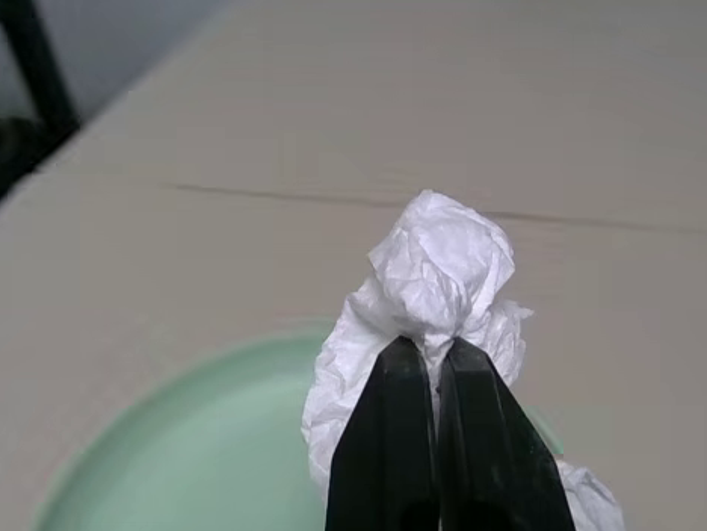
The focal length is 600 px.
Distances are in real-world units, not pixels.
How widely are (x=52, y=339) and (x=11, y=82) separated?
5.761 feet

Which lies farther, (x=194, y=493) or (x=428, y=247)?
(x=194, y=493)

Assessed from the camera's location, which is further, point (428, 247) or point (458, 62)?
point (458, 62)

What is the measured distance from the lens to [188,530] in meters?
0.211

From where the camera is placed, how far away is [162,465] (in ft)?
0.734

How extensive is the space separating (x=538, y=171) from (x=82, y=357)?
1.015 feet

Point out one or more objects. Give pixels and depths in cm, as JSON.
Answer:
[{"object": "crumpled white tissue wad", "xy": [437, 262], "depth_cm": 11.9}]

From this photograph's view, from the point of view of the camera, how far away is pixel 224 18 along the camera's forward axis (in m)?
0.721

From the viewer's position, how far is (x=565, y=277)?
1.064 feet

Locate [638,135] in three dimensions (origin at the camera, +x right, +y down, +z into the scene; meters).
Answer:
(0.215, -0.098, 0.442)

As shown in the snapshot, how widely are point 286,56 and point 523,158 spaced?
0.975 feet

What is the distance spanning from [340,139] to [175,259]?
170 millimetres

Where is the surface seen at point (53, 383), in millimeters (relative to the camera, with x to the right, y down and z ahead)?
(-146, 58, 288)

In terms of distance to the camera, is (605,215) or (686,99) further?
(686,99)

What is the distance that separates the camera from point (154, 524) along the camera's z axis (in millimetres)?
209

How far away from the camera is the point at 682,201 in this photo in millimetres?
374

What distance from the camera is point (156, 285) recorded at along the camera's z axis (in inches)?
13.45

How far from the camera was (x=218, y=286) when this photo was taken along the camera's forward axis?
33.7 cm
